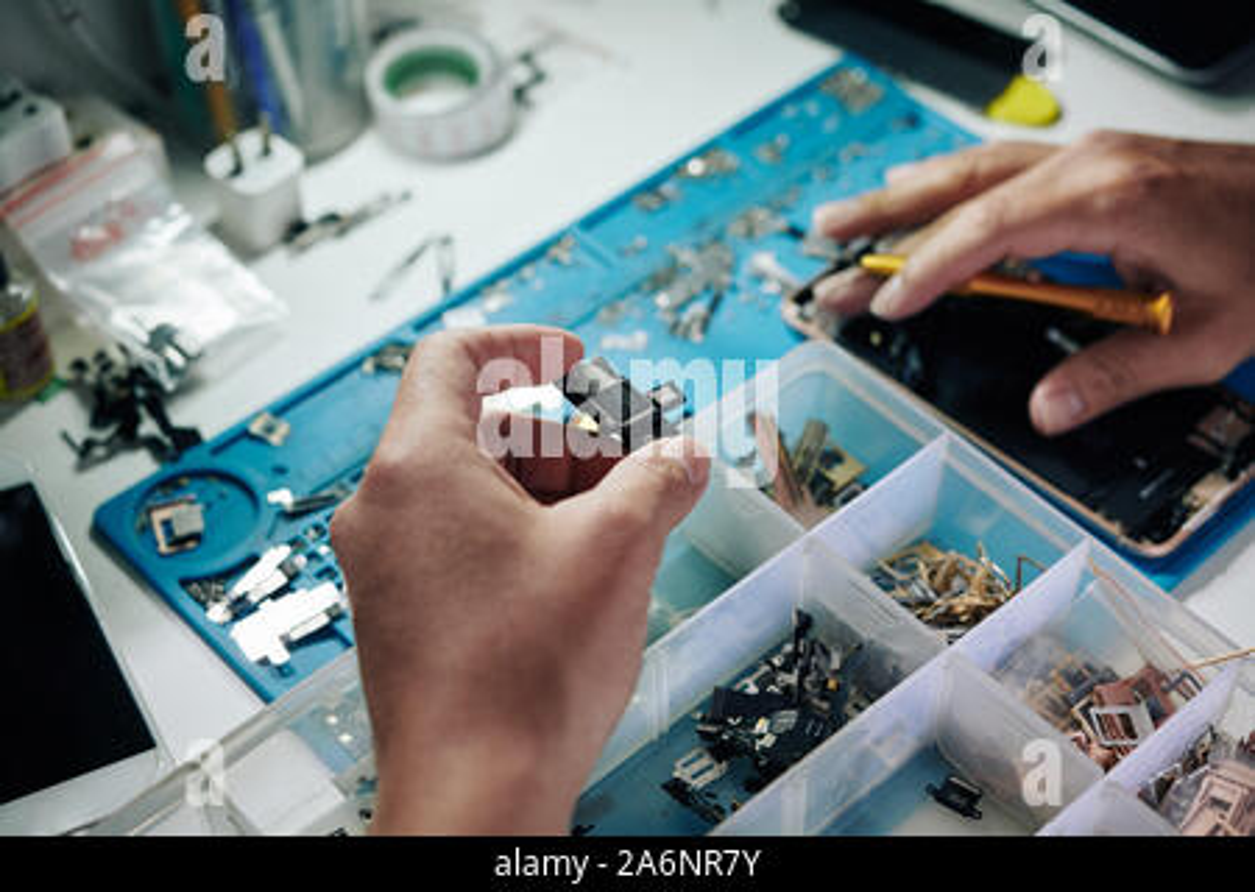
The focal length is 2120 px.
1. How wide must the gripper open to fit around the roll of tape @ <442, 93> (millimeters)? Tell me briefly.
My estimate is 51 mm.
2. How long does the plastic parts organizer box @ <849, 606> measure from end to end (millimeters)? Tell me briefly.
Looks like 283 mm.
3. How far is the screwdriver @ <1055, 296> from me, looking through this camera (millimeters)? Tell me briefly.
610 mm or so.
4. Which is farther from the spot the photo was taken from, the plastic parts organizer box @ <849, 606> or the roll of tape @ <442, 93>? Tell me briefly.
The more distant is the roll of tape.
